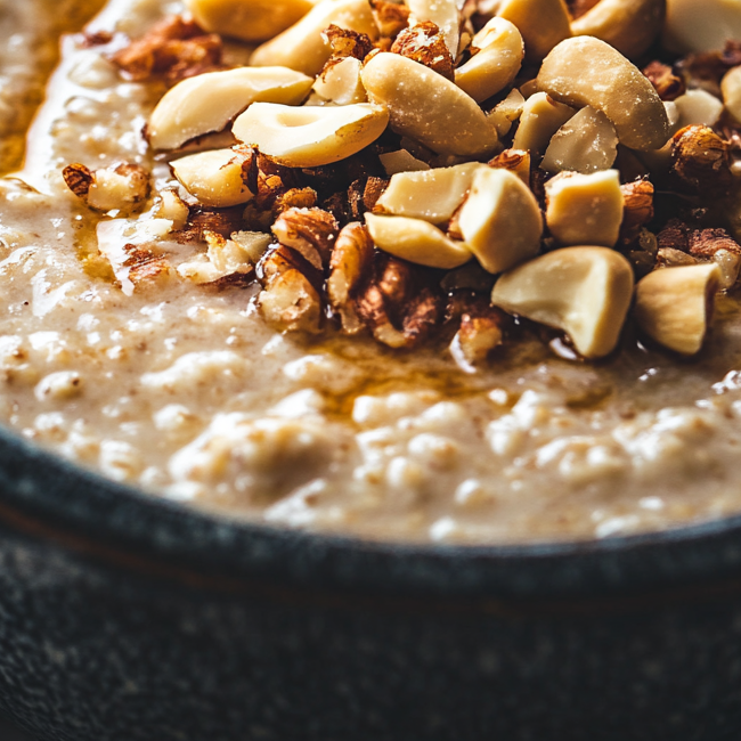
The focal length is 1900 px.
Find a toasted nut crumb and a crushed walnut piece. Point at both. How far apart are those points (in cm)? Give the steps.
Toasted nut crumb: at (219, 102), depth ~ 20.7 cm
Crushed walnut piece: at (170, 53), depth ~ 21.8 cm
Gap across the image ~ 0.8 cm
Depth gap = 21.8 - 20.7 = 1.1 cm
Total distance = sqrt(gap across the image**2 + depth gap**2) = sqrt(0.8**2 + 1.1**2) = 1.4 cm
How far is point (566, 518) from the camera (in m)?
0.174
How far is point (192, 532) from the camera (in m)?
0.158
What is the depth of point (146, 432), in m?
0.181
